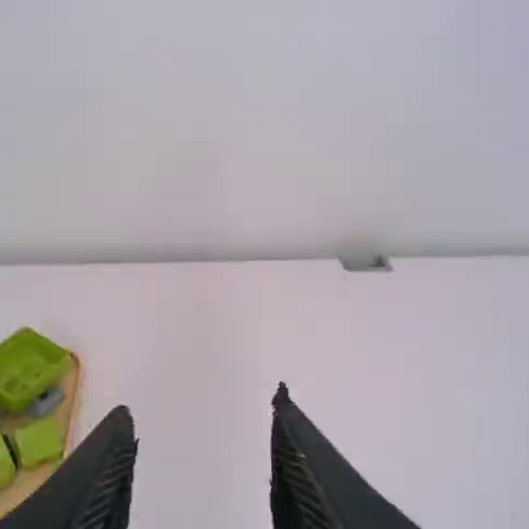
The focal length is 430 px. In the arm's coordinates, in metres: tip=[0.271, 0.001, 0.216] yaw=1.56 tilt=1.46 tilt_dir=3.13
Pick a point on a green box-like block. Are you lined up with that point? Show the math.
Green box-like block: at (24, 368)
Going straight down, the gripper lands: below the image
Error right in the image ≈ -0.164 m
Error up in the image ≈ 0.224 m
Image right, in the arm's axes = (cos(yaw), sin(yaw)) = (cos(1.56), sin(1.56)) = (0.011, 1.000)
Image up, in the arm's axes = (-sin(yaw), cos(yaw)) = (-1.000, 0.011)
Move = error right · image right + error up · image up = -0.164 · (0.011, 1.000) + 0.224 · (-1.000, 0.011) = (-0.226, -0.162) m
Target = tip + move = (0.271, 0.001) + (-0.226, -0.162) = (0.045, -0.161) m
Distance to move = √((-0.226)² + (-0.162)²) = 0.278 m
Lined up (within 0.02 m)? 0.278 ≥ 0.02, so no
